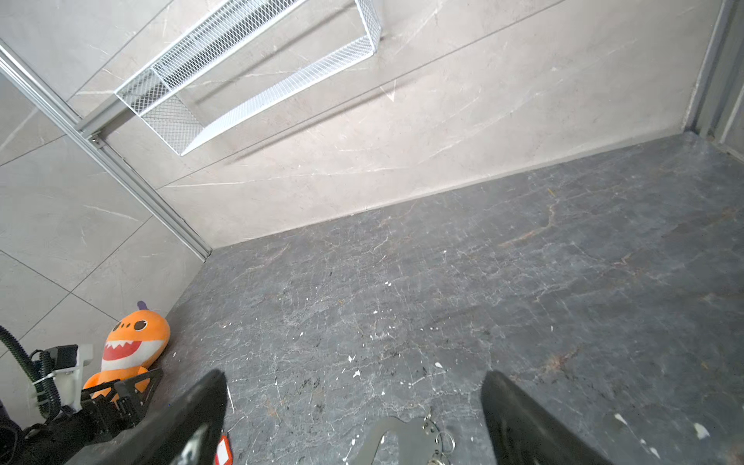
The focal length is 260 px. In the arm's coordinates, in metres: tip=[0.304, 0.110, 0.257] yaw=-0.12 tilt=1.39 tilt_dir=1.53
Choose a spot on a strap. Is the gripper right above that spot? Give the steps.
Strap: at (402, 434)
Spot straight below the gripper: below the image
Error right in the image ≈ -0.049 m
Error up in the image ≈ 0.056 m
Image right, in the arm's axes = (cos(yaw), sin(yaw)) = (cos(-0.12), sin(-0.12)) = (0.993, -0.120)
Image up, in the arm's axes = (-sin(yaw), cos(yaw)) = (0.120, 0.993)
Move = error right × image right + error up × image up = -0.049 × (0.993, -0.120) + 0.056 × (0.120, 0.993) = (-0.042, 0.061) m
Goal = tip + move = (0.304, 0.110) + (-0.042, 0.061) = (0.262, 0.171) m
Distance to move = √((-0.042)² + 0.061²) = 0.074 m
Lined up (within 0.02 m)? 0.074 ≥ 0.02, so no
